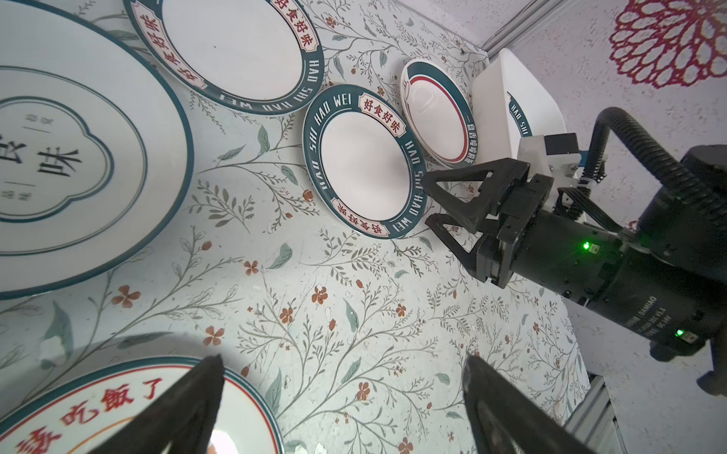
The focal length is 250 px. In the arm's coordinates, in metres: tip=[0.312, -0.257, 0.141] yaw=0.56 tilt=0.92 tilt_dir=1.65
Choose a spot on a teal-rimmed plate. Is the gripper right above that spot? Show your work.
Teal-rimmed plate: pixel (74, 417)
Spot straight below the gripper: (259, 338)
Error right in the image ~ -0.099 m
Error up in the image ~ -0.034 m
Image right, in the arm's axes = (cos(yaw), sin(yaw)) = (cos(0.56), sin(0.56)) = (0.847, 0.531)
Image up, in the arm's axes = (-sin(yaw), cos(yaw)) = (-0.531, 0.847)
Move = error right * image right + error up * image up = -0.099 * (0.847, 0.531) + (-0.034) * (-0.531, 0.847) = (-0.066, -0.081) m
New position = tip + move = (0.312, -0.257) + (-0.066, -0.081) = (0.246, -0.338) m
Distance to move = sqrt((-0.066)**2 + (-0.081)**2) = 0.104 m
Lined up (within 0.02 m)? 0.104 >= 0.02, so no
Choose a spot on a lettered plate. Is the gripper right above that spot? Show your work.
Lettered plate: pixel (243, 51)
Spot straight below the gripper: (259, 338)
Error right in the image ~ -0.043 m
Error up in the image ~ 0.253 m
Image right, in the arm's axes = (cos(yaw), sin(yaw)) = (cos(0.56), sin(0.56)) = (0.847, 0.531)
Image up, in the arm's axes = (-sin(yaw), cos(yaw)) = (-0.531, 0.847)
Move = error right * image right + error up * image up = -0.043 * (0.847, 0.531) + 0.253 * (-0.531, 0.847) = (-0.171, 0.191) m
New position = tip + move = (0.312, -0.257) + (-0.171, 0.191) = (0.141, -0.066) m
Distance to move = sqrt((-0.171)**2 + 0.191**2) = 0.256 m
Lined up (within 0.02 m)? 0.256 >= 0.02, so no
